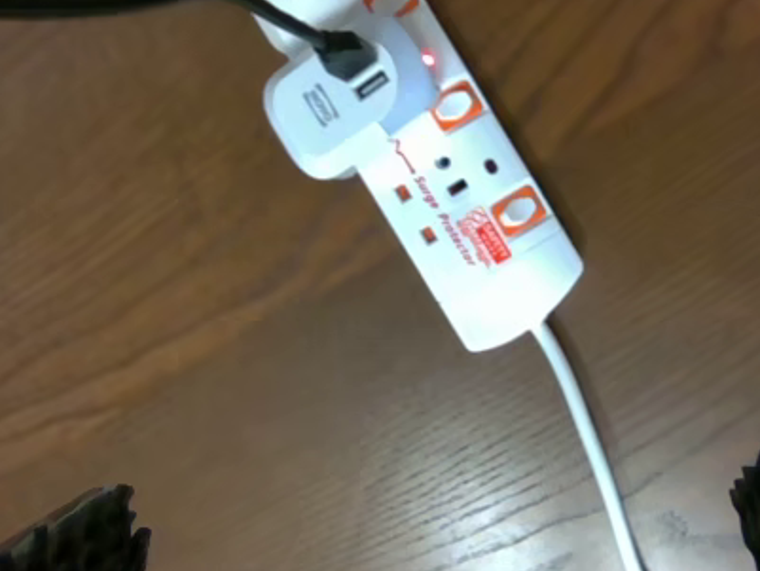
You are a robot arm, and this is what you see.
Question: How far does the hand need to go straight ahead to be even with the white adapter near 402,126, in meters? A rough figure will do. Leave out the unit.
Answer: 0.19

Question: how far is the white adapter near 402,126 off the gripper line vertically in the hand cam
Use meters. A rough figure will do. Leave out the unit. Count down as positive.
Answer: -0.03

